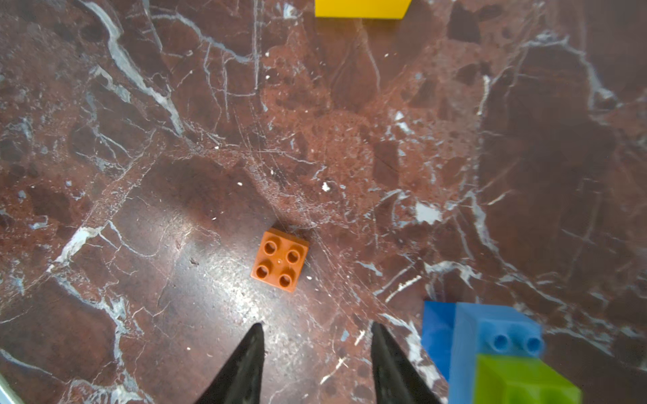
Of the small green lego brick near 513,379 and the small orange lego brick near 281,254, the more remote from the camera is the small orange lego brick.
Edge to edge, the small orange lego brick near 281,254 spans 0.031 m.
